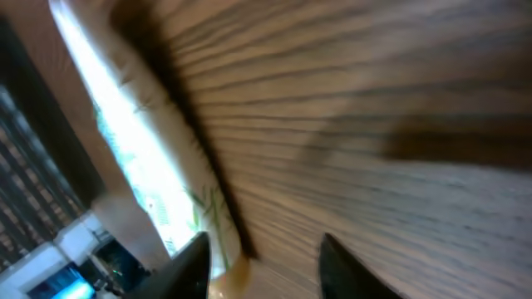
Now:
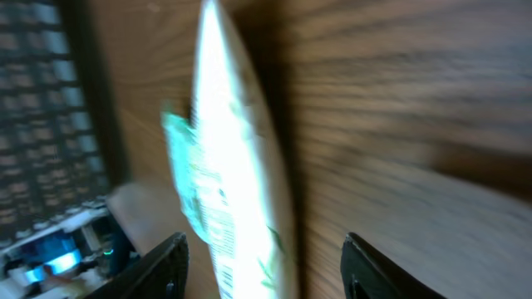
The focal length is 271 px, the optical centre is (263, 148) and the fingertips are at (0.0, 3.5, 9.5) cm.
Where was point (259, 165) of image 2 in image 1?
[152, 132]
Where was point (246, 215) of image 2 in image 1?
[163, 183]
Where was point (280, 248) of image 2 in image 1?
[198, 203]
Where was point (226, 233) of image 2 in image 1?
[159, 206]
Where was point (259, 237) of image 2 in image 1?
[181, 201]
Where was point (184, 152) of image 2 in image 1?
[113, 145]
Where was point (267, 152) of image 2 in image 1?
[158, 120]
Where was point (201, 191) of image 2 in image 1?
[131, 175]
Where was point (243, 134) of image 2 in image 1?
[131, 111]
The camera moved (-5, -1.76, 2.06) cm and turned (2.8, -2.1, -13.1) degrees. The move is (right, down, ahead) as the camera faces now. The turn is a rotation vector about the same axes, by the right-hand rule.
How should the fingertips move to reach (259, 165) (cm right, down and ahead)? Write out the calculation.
In image 1: (152, 132)
Lens distortion: small
Without the rotation = (152, 132) rotated by (-2.8, 2.1, 13.1) degrees = (169, 122)
Disparity in x = 169 − 259 = -90 px
Pixels from centre = 169 − 263 = -94 px
Depth = (focal length × move right − pixels from centre × move ahead) / disparity = (271 × (-5) − (-94) × 2.06) / (-90) = (-1355 − (-193.64)) / (-90) = -1161.36 / (-90) = 12.9 cm
Right of the camera = (x − centre x) × depth / focal length = (259 − 263) × 12.9 / 271 = -0.2 cm
Down from the camera = (y − centre y) × depth / focal length = (165 − 148) × 12.9 / 271 = 0.8 cm
Offset = (right, down, depth) − fingertips = (-0.2, 0.8, 12.9) − (0.0, 3.5, 9.5) = (-0.2, -2.7, 3.4) cm
If I closed now, would that point be between the fingertips? no
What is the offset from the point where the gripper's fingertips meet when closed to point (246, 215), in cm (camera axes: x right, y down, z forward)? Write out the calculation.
In image 1: (163, 183)
Lens distortion: small
Without the rotation = (163, 183) rotated by (-2.8, 2.1, 13.1) degrees = (167, 174)
Disparity in x = 167 − 246 = -79 px
Pixels from centre = 167 − 263 = -96 px
Depth = (focal length × move right − pixels from centre × move ahead) / disparity = (271 × (-5) − (-96) × 2.06) / (-79) = (-1355 − (-197.76)) / (-79) = -1157.24 / (-79) = 14.6 cm
Right of the camera = (x − centre x) × depth / focal length = (246 − 263) × 14.6 / 271 = -0.9 cm
Down from the camera = (y − centre y) × depth / focal length = (215 − 148) × 14.6 / 271 = 3.6 cm
Offset = (right, down, depth) − fingertips = (-0.9, 3.6, 14.6) − (0.0, 3.5, 9.5) = (-0.9, 0.1, 5.1) cm
If I closed now, would that point be between the fingertips? no
